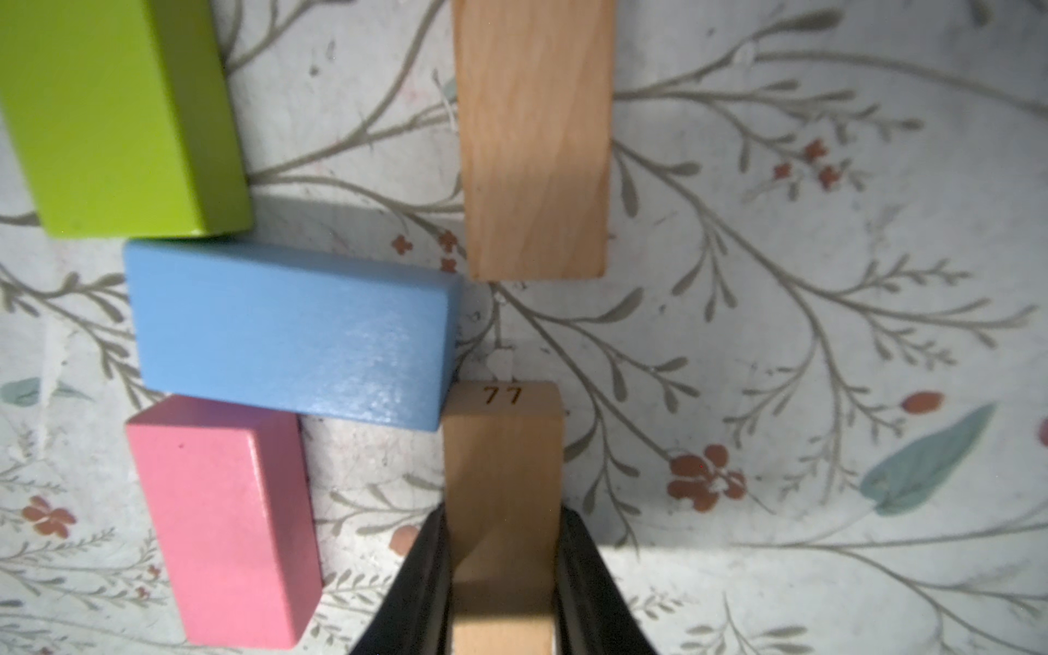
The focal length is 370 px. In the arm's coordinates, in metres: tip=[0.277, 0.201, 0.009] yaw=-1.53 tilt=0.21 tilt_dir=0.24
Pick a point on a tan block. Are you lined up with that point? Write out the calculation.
Tan block: pixel (501, 453)
Where the gripper would land: (511, 530)
Offset right in the image: about -0.002 m
Offset up in the image: about 0.029 m
Image right, in the arm's axes = (cos(yaw), sin(yaw)) = (cos(-1.53), sin(-1.53)) = (0.041, -0.999)
Image up, in the arm's axes = (-sin(yaw), cos(yaw)) = (0.999, 0.041)
Move = offset right * image right + offset up * image up = -0.002 * (0.041, -0.999) + 0.029 * (0.999, 0.041) = (0.029, 0.003) m
Target = tip + move = (0.277, 0.201) + (0.029, 0.003) = (0.306, 0.204) m
Distance to move = sqrt(0.029^2 + 0.003^2) = 0.029 m
Lined up (within 0.02 m)? 0.029 >= 0.02, so no
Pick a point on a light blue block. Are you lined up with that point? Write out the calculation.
Light blue block: pixel (290, 334)
Where the gripper would land: (511, 530)
Offset right in the image: about -0.042 m
Offset up in the image: about 0.053 m
Image right, in the arm's axes = (cos(yaw), sin(yaw)) = (cos(-1.53), sin(-1.53)) = (0.041, -0.999)
Image up, in the arm's axes = (-sin(yaw), cos(yaw)) = (0.999, 0.041)
Move = offset right * image right + offset up * image up = -0.042 * (0.041, -0.999) + 0.053 * (0.999, 0.041) = (0.051, 0.044) m
Target = tip + move = (0.277, 0.201) + (0.051, 0.044) = (0.328, 0.245) m
Distance to move = sqrt(0.051^2 + 0.044^2) = 0.067 m
Lined up (within 0.02 m)? 0.067 >= 0.02, so no
